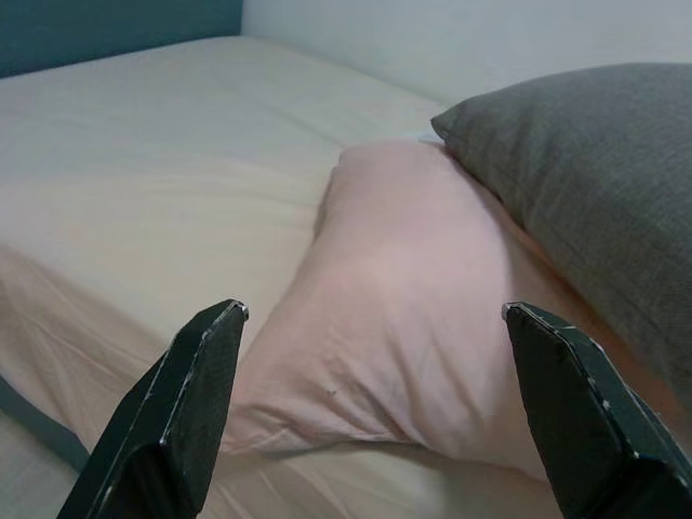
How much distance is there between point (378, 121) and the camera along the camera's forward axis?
32.40 inches

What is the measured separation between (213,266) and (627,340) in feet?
1.118

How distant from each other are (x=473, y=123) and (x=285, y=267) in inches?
8.53

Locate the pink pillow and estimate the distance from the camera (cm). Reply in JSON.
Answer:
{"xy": [400, 324], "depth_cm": 27.5}

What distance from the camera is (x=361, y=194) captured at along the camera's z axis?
39.0 cm

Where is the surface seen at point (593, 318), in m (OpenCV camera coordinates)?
(0.139, 0.034, 0.261)

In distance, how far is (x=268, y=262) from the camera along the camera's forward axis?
44.1cm

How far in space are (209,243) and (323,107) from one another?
47.5 centimetres

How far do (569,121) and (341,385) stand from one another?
0.710 ft

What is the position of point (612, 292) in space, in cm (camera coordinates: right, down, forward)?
(13.0, 1.6, 22.5)

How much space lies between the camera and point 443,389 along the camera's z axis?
26.6 cm

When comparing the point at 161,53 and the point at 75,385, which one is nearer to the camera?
the point at 75,385

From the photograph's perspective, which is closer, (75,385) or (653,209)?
(653,209)

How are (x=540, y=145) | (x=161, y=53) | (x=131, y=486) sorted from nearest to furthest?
(x=131, y=486)
(x=540, y=145)
(x=161, y=53)

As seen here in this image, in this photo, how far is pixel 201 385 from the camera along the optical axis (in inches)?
3.16

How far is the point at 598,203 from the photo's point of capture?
23.8cm

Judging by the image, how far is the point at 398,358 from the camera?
270 millimetres

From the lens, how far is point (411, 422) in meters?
0.272
